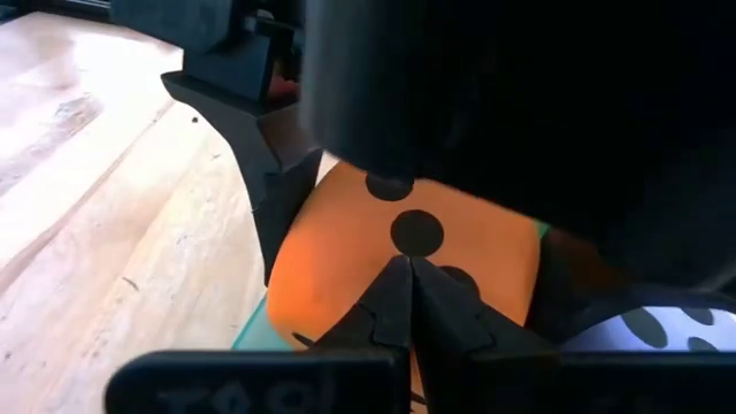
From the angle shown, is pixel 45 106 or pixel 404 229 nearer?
pixel 404 229

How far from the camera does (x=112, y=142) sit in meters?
0.242

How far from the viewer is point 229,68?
0.096m

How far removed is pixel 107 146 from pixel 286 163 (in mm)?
191

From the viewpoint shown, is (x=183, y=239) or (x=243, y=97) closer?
(x=243, y=97)

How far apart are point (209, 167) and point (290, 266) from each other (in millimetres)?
152

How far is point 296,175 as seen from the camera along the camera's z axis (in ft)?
0.399

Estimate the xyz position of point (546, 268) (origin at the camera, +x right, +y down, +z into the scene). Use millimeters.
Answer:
(55, 18, 117)

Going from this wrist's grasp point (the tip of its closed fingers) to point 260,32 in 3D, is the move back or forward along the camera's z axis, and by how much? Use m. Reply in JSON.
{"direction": "back", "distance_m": 0.021}

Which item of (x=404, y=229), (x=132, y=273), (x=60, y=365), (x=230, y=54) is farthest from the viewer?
(x=132, y=273)

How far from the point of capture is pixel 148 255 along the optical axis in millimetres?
190

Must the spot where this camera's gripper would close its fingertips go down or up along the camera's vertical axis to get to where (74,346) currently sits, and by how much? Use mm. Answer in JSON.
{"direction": "down", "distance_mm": 37}

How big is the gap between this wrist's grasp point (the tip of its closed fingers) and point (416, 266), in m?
0.011

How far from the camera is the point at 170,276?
0.184 m

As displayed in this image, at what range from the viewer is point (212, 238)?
0.672 ft

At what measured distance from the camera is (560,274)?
113 mm

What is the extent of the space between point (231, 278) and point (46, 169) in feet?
0.429

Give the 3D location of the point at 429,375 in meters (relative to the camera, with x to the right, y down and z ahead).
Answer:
(0.013, 0.036, 0.083)

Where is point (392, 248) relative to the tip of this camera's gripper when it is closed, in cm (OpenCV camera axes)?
(-0.4, -0.7, 0.6)

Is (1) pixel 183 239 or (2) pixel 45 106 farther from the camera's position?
(2) pixel 45 106

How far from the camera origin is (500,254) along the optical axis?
112 millimetres

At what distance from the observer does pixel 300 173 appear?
123 mm

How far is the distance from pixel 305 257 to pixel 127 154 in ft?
0.605

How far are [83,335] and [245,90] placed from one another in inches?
5.29

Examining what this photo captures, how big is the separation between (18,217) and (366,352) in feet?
0.763

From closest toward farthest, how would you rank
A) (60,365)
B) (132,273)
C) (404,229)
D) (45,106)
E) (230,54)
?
(230,54) → (404,229) → (60,365) → (132,273) → (45,106)

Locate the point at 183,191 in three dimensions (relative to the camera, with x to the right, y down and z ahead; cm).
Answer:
(-11.1, -1.2, 22.4)
